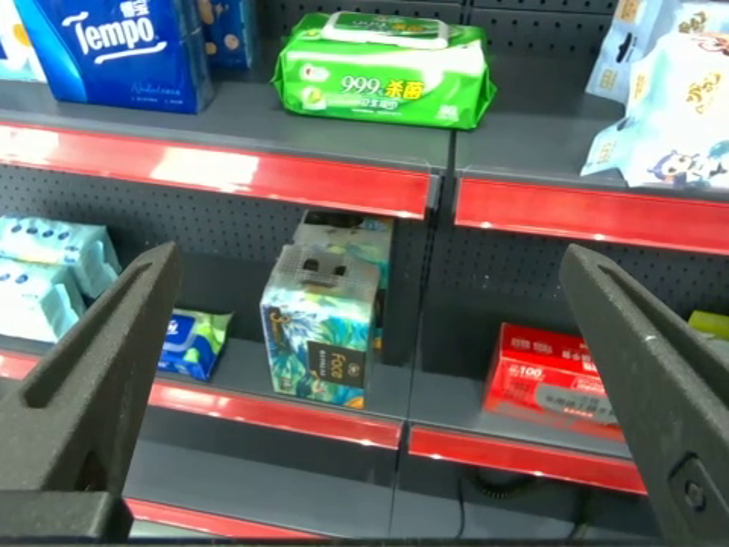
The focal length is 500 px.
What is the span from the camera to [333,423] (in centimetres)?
65.3

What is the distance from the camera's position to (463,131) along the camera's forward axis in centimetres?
46.2

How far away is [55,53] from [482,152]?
0.38 metres

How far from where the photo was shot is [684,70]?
13.77 inches

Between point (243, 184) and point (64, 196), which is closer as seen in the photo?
point (243, 184)

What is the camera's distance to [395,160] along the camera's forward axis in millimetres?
408

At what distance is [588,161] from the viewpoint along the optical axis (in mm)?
412

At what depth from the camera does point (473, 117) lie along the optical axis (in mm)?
450

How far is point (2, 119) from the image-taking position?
41.8cm

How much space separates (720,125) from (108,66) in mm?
482

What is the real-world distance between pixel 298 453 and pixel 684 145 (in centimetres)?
77.6

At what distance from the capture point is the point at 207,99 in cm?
46.2

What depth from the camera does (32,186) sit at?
72.7 centimetres

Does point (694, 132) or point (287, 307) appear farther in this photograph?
point (287, 307)

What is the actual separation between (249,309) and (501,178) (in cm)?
44.2

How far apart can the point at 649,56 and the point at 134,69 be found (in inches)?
15.94

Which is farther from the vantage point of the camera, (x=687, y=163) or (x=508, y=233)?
(x=508, y=233)

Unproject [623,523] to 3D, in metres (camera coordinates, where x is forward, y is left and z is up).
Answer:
(0.913, -0.462, -0.448)

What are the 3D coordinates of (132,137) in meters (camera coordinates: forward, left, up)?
(0.414, 0.198, 0.115)

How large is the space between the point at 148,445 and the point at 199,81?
0.71 metres

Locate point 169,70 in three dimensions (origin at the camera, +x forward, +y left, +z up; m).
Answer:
(0.422, 0.169, 0.175)
